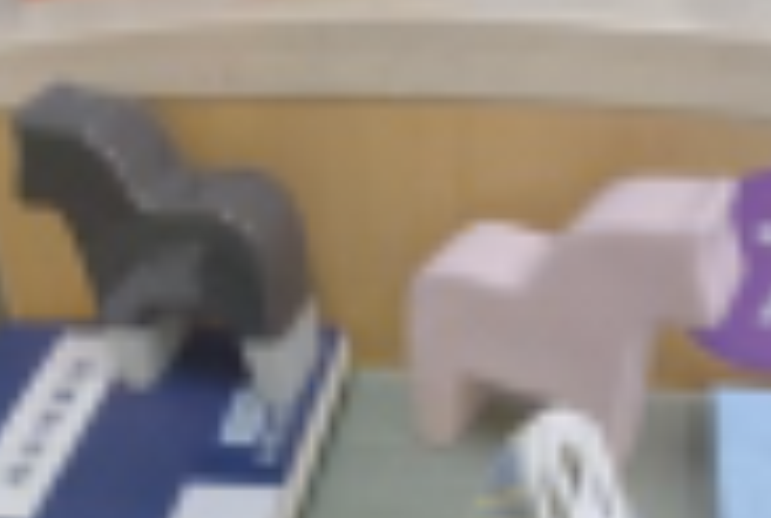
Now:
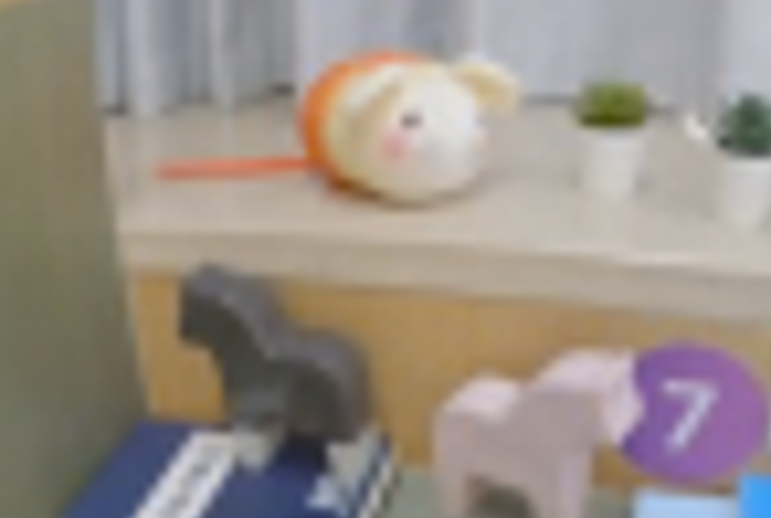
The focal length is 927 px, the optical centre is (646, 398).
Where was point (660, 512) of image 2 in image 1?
[747, 422]
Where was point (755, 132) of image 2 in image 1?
out of view
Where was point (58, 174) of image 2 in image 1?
out of view
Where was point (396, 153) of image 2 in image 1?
out of view
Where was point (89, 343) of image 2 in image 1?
out of view
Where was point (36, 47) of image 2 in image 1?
out of view
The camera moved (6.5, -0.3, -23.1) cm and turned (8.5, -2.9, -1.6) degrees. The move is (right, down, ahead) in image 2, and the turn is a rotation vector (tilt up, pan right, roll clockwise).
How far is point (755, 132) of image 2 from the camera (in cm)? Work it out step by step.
Match in image 1: out of view, so can't triangulate
Estimated depth ≈ 67.5 cm
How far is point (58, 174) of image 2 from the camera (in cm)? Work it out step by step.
Match in image 1: out of view, so can't triangulate
Estimated depth ≈ 55.3 cm
